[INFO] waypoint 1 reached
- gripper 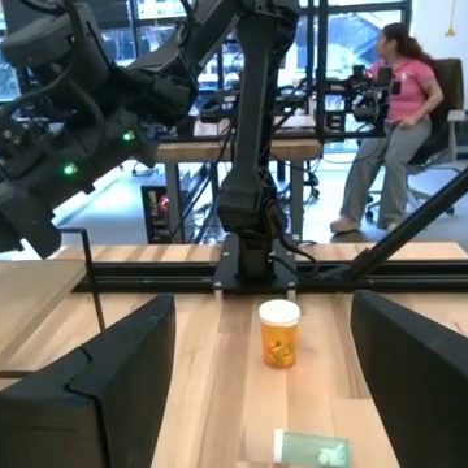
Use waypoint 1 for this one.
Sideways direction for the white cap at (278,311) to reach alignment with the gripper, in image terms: left.
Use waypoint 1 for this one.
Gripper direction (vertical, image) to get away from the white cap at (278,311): up.
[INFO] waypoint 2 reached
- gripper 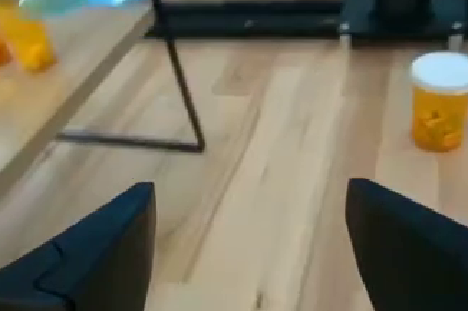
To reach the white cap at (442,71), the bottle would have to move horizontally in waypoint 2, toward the right.
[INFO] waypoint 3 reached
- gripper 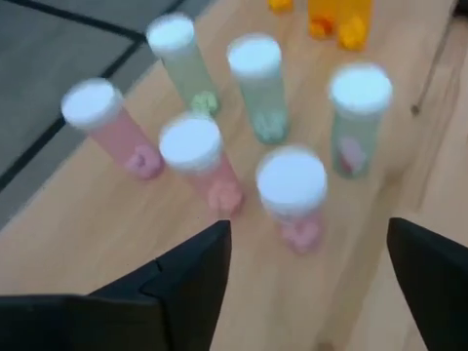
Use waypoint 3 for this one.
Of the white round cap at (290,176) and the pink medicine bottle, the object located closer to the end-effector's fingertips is the white round cap.
